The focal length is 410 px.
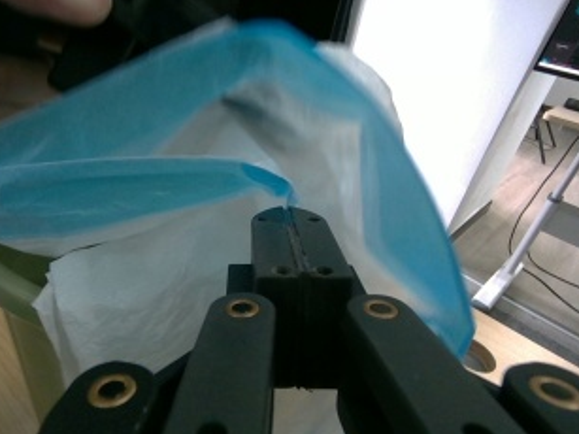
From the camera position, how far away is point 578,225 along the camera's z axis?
5.443ft

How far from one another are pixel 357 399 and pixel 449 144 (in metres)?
1.791

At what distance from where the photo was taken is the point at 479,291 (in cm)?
165.2

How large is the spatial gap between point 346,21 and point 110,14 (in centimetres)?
158.9

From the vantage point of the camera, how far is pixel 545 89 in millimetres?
1937

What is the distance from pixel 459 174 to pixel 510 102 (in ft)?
1.047

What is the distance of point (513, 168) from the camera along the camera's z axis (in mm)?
3276

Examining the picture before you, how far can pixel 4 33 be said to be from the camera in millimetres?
125

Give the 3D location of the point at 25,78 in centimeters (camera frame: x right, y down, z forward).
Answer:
(-9.1, -4.8, 13.2)

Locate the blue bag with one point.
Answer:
[134,182]

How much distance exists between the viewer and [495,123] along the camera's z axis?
1.623 meters

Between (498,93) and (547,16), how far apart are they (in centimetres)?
26.7

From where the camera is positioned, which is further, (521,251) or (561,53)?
(521,251)

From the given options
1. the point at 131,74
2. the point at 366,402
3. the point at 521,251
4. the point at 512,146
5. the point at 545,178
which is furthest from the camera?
the point at 545,178

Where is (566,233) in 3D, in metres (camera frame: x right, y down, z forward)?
(1.064, 0.062, 1.685)

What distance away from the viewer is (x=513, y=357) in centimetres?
46.3

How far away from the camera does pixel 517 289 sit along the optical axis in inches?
70.65

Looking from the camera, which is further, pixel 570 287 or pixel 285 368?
pixel 570 287
